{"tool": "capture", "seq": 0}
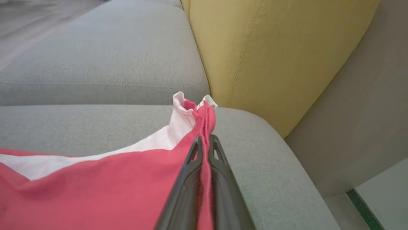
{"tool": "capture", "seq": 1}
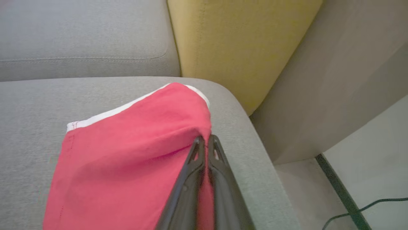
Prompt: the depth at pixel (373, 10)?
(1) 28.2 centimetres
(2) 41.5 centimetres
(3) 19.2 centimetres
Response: 1

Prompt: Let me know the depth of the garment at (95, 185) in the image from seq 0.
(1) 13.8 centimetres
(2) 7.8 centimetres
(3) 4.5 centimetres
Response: 1

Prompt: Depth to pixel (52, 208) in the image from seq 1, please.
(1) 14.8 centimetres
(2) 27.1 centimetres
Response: 1

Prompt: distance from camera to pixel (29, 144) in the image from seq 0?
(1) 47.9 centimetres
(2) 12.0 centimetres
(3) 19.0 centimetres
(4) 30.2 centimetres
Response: 3

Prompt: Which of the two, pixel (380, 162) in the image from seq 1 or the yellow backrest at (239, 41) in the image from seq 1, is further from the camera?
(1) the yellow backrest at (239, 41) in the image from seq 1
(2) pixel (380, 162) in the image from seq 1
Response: 2

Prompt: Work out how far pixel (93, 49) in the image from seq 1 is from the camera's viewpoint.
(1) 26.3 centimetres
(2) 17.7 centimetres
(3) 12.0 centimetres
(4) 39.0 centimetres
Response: 4

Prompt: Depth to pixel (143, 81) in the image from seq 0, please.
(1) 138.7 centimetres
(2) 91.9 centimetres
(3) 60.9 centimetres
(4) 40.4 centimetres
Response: 4

